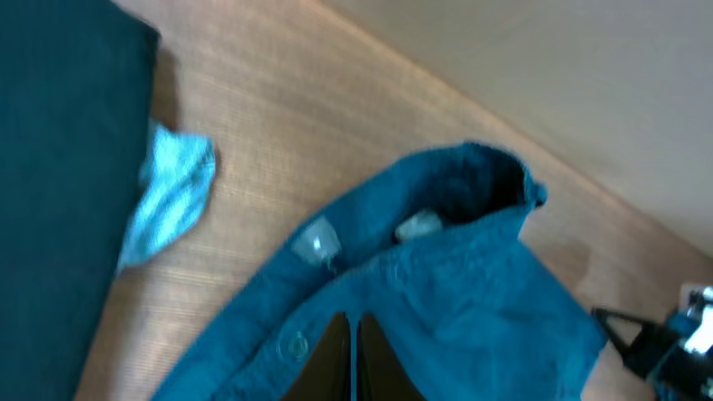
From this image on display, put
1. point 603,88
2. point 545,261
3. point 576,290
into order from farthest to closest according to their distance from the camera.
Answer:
point 576,290
point 545,261
point 603,88

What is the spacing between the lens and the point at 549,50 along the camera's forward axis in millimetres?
286

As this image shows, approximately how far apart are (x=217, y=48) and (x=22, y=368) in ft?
0.736

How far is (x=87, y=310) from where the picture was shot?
179 millimetres

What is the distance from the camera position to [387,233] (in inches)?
12.42

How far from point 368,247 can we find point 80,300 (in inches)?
7.81

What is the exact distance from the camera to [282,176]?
0.961 feet

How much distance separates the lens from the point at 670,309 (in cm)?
63.5

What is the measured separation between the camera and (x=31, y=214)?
168 millimetres

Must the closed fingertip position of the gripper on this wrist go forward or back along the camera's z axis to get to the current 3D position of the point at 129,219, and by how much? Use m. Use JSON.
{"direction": "forward", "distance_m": 0.104}

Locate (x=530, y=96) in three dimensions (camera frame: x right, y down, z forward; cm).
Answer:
(17.3, -10.5, 35.7)

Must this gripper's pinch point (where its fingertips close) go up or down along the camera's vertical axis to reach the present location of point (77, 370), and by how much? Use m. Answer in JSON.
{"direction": "down", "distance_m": 0.051}

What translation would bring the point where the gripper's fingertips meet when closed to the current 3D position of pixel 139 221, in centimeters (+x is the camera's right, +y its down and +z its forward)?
(-12.3, -2.3, 10.9)

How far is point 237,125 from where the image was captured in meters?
0.276

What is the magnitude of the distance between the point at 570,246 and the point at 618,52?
296mm

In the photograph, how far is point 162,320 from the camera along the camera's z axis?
24.7 centimetres

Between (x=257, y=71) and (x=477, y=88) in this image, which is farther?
(x=477, y=88)

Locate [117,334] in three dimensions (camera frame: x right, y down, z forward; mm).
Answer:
(-157, 87, 235)

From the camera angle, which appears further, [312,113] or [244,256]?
[312,113]

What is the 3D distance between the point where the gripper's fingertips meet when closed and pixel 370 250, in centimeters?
21.8

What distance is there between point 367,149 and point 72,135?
0.710 feet

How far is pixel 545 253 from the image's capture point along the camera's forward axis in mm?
459

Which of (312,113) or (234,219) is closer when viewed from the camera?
(234,219)

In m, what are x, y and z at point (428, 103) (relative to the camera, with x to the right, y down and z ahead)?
(0.073, -0.101, 0.370)

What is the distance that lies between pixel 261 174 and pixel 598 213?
49.4 centimetres

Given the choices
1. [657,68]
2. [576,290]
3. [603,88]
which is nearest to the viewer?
[657,68]

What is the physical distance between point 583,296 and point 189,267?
50.6cm
